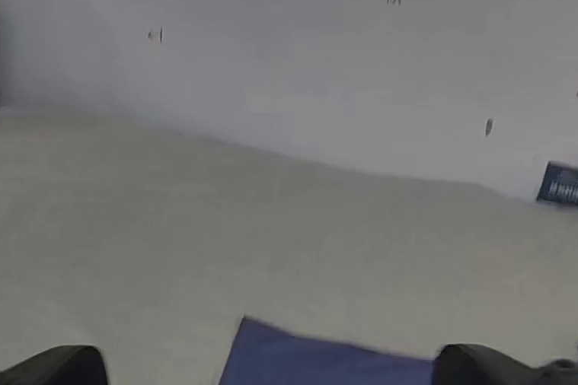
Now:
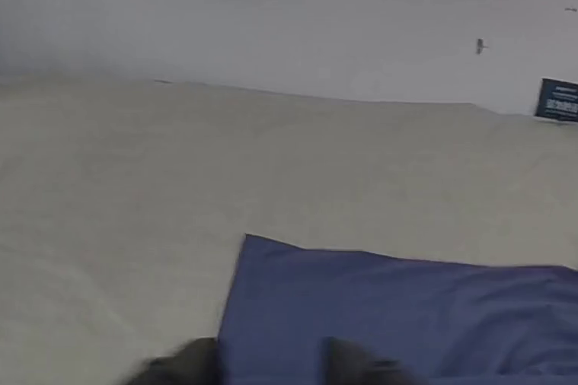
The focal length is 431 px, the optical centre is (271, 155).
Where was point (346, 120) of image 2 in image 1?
[351, 195]
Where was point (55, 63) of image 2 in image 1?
[72, 100]
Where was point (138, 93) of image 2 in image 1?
[151, 144]
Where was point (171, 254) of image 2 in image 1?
[171, 326]
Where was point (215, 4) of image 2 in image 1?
[234, 64]
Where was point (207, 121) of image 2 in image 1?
[216, 184]
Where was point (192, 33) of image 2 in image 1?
[209, 88]
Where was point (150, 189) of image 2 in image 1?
[155, 254]
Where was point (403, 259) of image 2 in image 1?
[390, 351]
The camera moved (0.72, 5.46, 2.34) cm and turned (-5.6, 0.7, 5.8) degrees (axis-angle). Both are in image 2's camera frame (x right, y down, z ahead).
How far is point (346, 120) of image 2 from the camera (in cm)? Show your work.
Match in image 1: (351, 195)
Lens distortion: small
Without the rotation = (351, 195) rotated by (5.6, -0.7, -5.8) degrees = (347, 145)
Parallax in y = 145 − 120 = 25 px
Pixels from centre = 145 − 155 = -10 px
Depth = (focal length × move down − pixels from centre × move ahead) ÷ parallax = (431 × 5.46 − (-10) × 2.34) ÷ 25 = (2353.26 − (-23.4)) ÷ 25 = 2376.66 ÷ 25 = 95.1 cm
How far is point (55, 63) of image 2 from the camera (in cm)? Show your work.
Match in image 1: (72, 100)
Lens distortion: too large to triangulate
Estimated depth ≈ 125.2 cm
